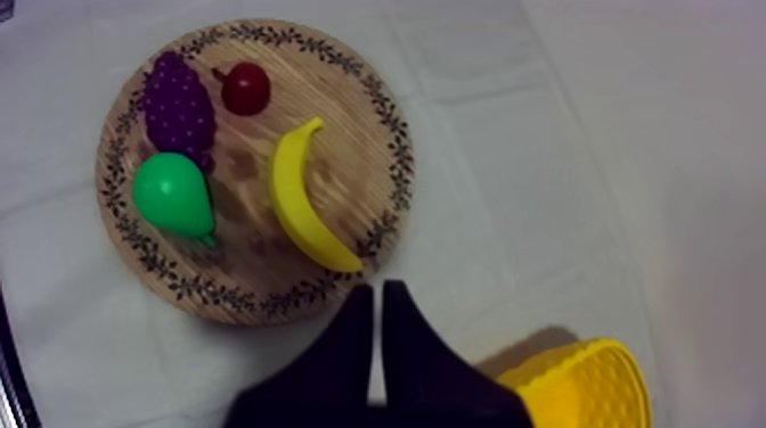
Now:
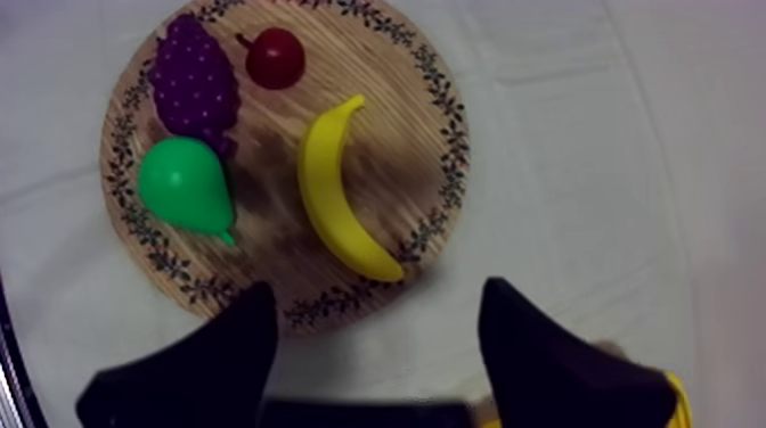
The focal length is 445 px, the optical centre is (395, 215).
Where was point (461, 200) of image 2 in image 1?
[409, 203]
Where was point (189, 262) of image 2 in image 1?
[176, 263]
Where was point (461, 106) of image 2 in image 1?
[404, 124]
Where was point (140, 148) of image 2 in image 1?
[131, 166]
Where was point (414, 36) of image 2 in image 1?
[362, 67]
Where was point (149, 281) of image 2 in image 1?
[141, 282]
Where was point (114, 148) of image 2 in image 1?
[108, 166]
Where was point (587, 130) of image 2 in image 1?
[520, 139]
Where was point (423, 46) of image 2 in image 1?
[370, 75]
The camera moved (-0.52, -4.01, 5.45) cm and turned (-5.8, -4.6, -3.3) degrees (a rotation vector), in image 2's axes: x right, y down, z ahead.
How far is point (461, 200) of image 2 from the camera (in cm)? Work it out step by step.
Match in image 1: (409, 203)
Lens distortion: small
With the camera's turn undone = (409, 203) rotated by (5.8, 4.6, 3.3) degrees = (447, 159)
Shift in y = 159 - 200 = -41 px
Pixels from centre = 159 - 215 = -56 px
Depth = (focal length · move down - pixels from centre · move ahead) / shift = (445 · (-4.01) - (-56) · 5.45) / (-41) = (-1784.45 - (-305.2)) / (-41) = -1479.25 / (-41) = 36.1 cm
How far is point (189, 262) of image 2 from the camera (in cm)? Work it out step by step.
Match in image 1: (176, 263)
Lens distortion: too large to triangulate
Depth by eye ≈ 30.7 cm
